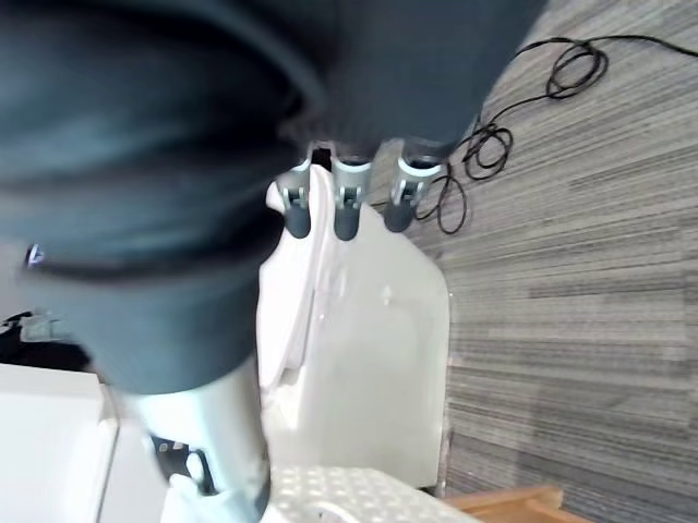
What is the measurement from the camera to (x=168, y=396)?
73 mm

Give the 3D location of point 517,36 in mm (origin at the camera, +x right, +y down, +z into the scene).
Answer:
(31, -41, 57)

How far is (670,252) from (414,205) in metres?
0.602

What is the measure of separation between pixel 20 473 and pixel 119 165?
1.583ft

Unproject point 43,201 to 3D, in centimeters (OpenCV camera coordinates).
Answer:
(-4.0, -1.0, 4.5)

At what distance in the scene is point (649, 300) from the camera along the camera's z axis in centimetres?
51.5

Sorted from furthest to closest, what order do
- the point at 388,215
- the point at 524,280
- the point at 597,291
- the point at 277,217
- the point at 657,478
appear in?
the point at 524,280
the point at 597,291
the point at 657,478
the point at 388,215
the point at 277,217

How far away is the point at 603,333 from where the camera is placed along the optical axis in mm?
555

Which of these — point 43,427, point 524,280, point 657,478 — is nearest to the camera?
point 43,427

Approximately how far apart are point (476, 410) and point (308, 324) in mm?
418

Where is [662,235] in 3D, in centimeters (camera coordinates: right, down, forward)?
(51.0, -6.0, 51.7)

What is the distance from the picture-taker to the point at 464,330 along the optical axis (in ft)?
2.531

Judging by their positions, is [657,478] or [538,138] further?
[538,138]

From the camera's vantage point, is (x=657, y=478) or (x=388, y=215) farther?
(x=657, y=478)

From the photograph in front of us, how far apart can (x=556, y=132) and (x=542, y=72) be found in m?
0.171

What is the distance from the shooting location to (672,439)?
1.496 feet

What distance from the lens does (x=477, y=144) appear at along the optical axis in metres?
0.862

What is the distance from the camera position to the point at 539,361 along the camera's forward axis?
629 mm

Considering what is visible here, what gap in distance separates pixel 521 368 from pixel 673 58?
0.604m

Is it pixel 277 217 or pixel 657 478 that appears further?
pixel 657 478

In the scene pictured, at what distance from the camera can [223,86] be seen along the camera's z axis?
4.6 cm

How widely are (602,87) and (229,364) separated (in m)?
0.868

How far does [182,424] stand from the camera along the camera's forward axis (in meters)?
0.078
